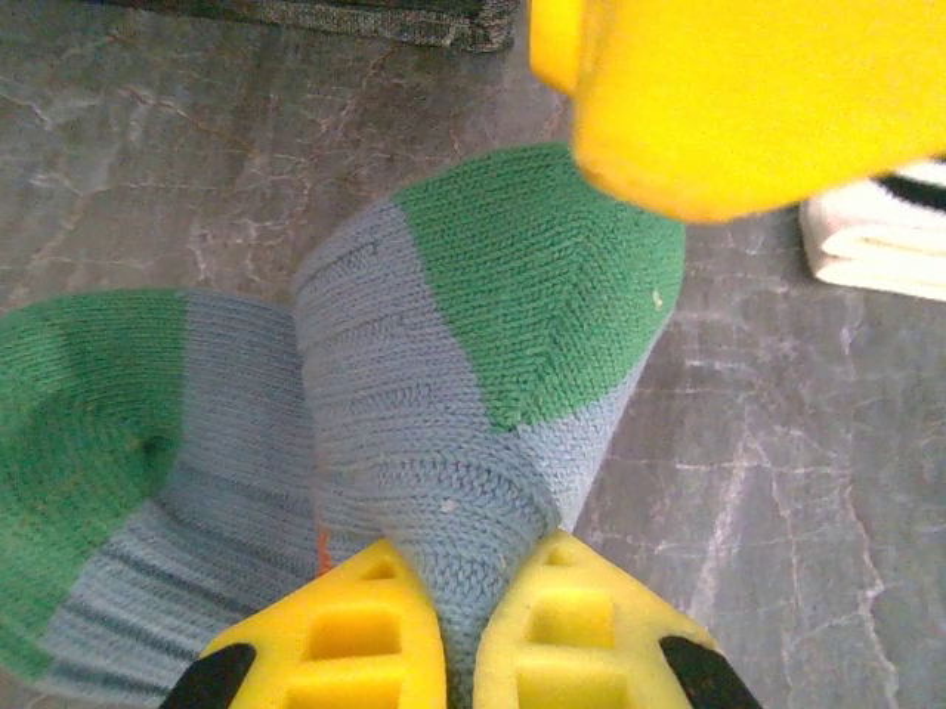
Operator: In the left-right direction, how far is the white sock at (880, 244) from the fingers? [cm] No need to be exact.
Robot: right 11 cm
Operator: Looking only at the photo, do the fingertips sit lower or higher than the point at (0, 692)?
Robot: higher
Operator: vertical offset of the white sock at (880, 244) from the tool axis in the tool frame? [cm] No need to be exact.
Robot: up 3 cm
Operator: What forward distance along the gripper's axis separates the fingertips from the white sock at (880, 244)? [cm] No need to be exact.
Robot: about 8 cm
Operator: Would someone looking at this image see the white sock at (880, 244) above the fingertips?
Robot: yes
